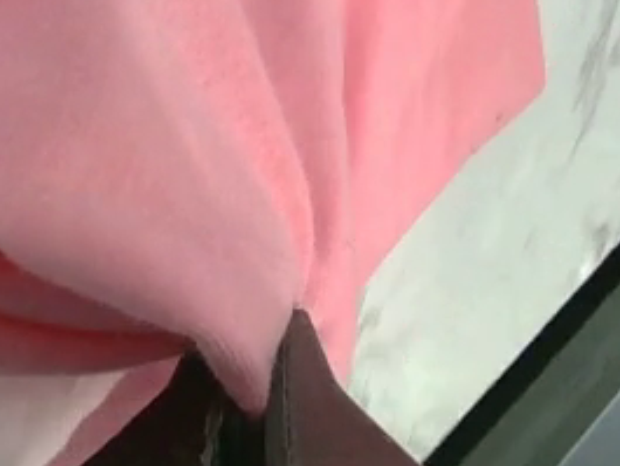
<question>Of the two, the point at (410, 462) and the point at (141, 158), which is closest to the camera? Reply in plain English.</question>
<answer>Comparing how far the point at (410, 462) and the point at (141, 158) are from the camera, the nearer is the point at (410, 462).</answer>
<question>Find the real distance, not the image one, between the point at (181, 282) and the point at (459, 345). Measure in inches. Reply in plain English.</question>
<answer>The straight-line distance between the point at (181, 282) and the point at (459, 345) is 12.1 inches.</answer>
<question>How do the point at (258, 270) and the point at (459, 345) compare, which is closer to the camera? Reply in plain English.</question>
<answer>For the point at (258, 270) versus the point at (459, 345), closer to the camera is the point at (258, 270).</answer>
<question>Would you say the point at (181, 282) lies more than 9 inches from where the camera is?</question>
<answer>no</answer>
<question>How far does the point at (452, 221) lie from the point of view of this shot, in inches? Reply in plain English.</question>
<answer>From where the picture was taken, the point at (452, 221) is about 14.0 inches away.</answer>
<question>Say how far the point at (410, 462) is from the point at (452, 221). Measure in inches. Reply in plain English.</question>
<answer>A straight line from the point at (410, 462) to the point at (452, 221) would be 10.7 inches long.</answer>
<question>In this picture, how far from the camera is the point at (497, 380), in inches? Reply in plain English.</question>
<answer>The camera sees the point at (497, 380) at a depth of 18.6 inches.</answer>
